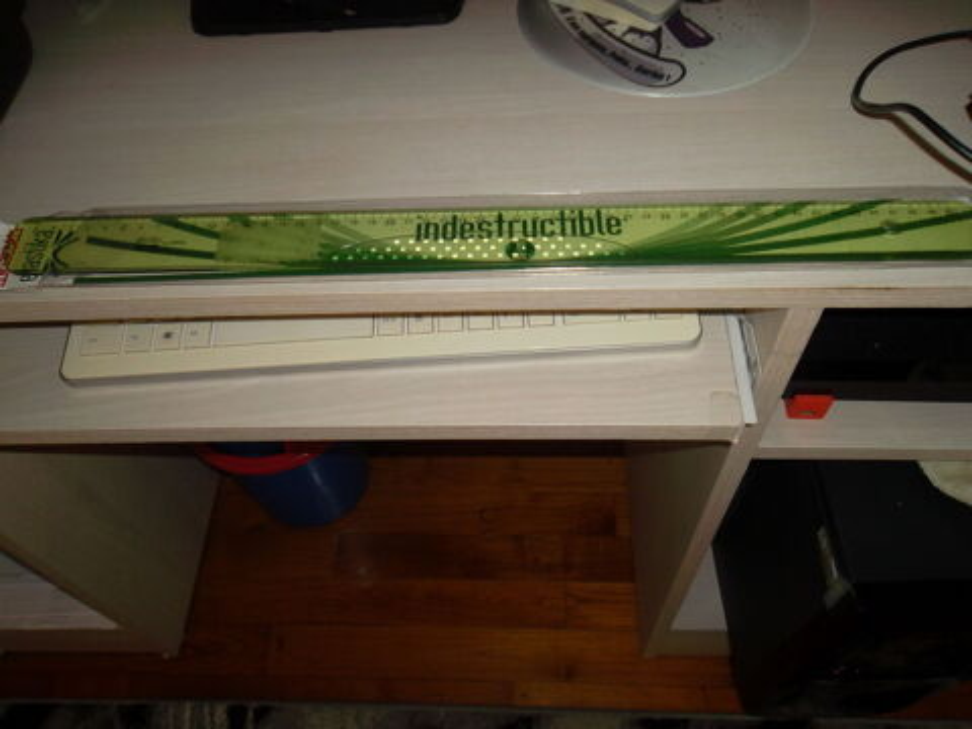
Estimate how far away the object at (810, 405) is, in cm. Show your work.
Edges: (784, 402), (834, 402)
Physical size ~ 3.4 cm
Size in pixels = 834 - 784 = 50 px
Focal length ~ 760 px
Depth = focal length * physical size / size in pixels = 760 * 3.4 / 50 = 51.7 cm
